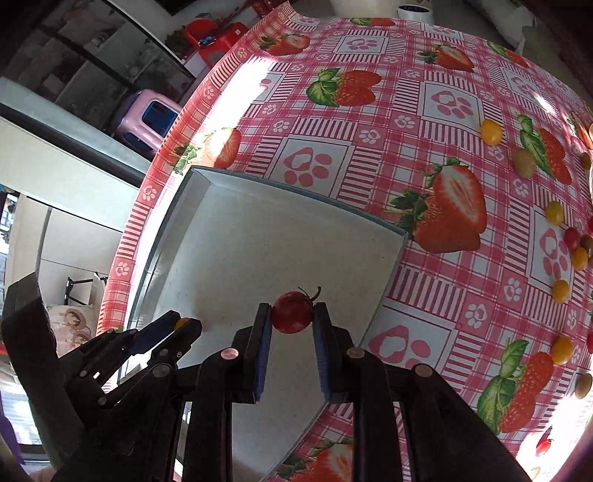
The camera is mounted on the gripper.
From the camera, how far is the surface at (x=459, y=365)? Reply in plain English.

Approximately 11.5cm.

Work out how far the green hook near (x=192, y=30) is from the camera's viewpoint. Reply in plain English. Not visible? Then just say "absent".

absent

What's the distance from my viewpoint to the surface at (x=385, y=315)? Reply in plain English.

About 14.6cm.

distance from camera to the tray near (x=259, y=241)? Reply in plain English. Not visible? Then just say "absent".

Estimated at 19.3cm.

